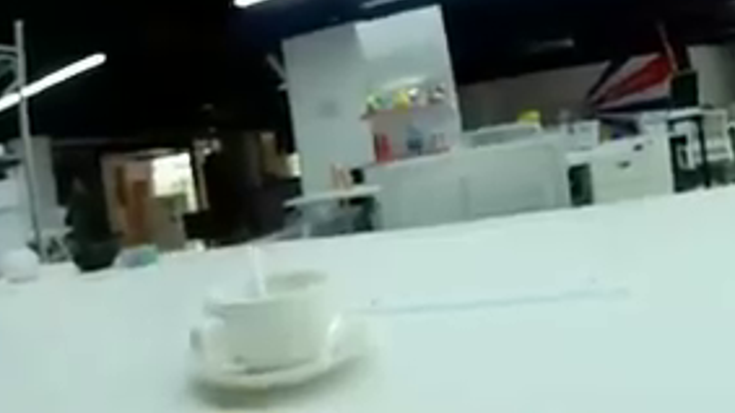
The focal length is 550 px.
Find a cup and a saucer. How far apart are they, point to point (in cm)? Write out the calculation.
Cup: pixel (271, 325), depth ~ 37.2 cm
Saucer: pixel (214, 364), depth ~ 37.2 cm
Difference in the image plane ~ 5.4 cm
Depth difference = 37.2 - 37.2 = 0.0 cm
Distance = sqrt(difference in the image plane**2 + depth difference**2) = sqrt(5.4**2 + 0.0**2) = 5.4 cm
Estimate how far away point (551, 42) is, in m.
4.956
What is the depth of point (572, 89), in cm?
491.1
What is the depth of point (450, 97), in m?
4.155
